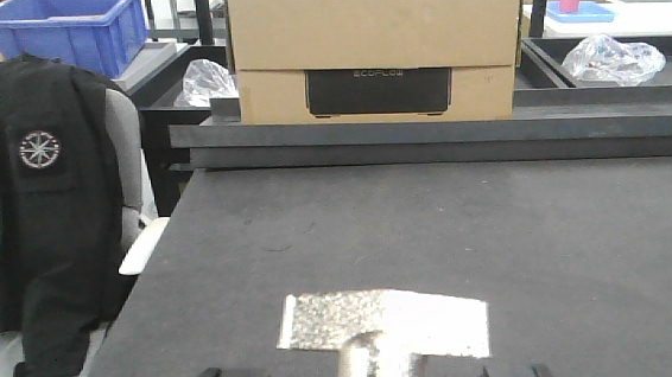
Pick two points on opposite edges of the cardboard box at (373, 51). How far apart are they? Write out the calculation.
True size ≈ 44.1 cm
Endpoints: (233, 54), (516, 49)
Size in pixels = √((516 − 233)² + (54 − 49)²) = 283 px
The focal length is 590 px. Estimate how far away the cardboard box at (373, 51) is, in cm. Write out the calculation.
Depth = focal length × true size / size in pixels = 590 × 44.1 / 283 = 91.9 cm
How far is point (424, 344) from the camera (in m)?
0.141
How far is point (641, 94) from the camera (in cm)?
123.0
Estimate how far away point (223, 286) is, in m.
0.718
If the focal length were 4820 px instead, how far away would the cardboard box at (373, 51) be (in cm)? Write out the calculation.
Depth = focal length × true size / size in pixels = 4820 × 44.1 / 283 = 751.1 cm
